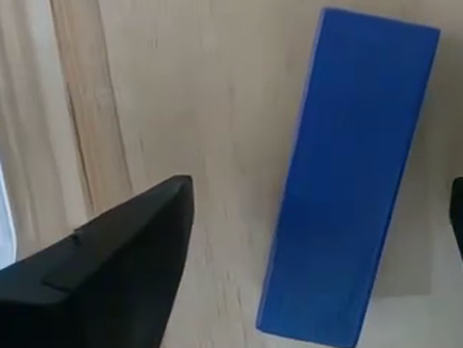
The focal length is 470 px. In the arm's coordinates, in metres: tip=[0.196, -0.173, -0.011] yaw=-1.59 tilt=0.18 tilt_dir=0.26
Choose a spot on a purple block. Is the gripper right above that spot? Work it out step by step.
Purple block: at (349, 176)
Where the gripper would land: (331, 200)
Error right in the picture: about 0.004 m
Error up in the picture: about 0.008 m
Picture right, in the arm's axes = (cos(yaw), sin(yaw)) = (cos(-1.59), sin(-1.59)) = (-0.019, -1.000)
Picture up, in the arm's axes = (-sin(yaw), cos(yaw)) = (1.000, -0.019)
Move = error right * picture right + error up * picture up = 0.004 * (-0.019, -1.000) + 0.008 * (1.000, -0.019) = (0.008, -0.004) m
New position = tip + move = (0.196, -0.173) + (0.008, -0.004) = (0.204, -0.177) m
Length of the move = sqrt(0.008^2 + (-0.004)^2) = 0.009 m
Lined up (within 0.02 m)? 0.009 < 0.02, so yes
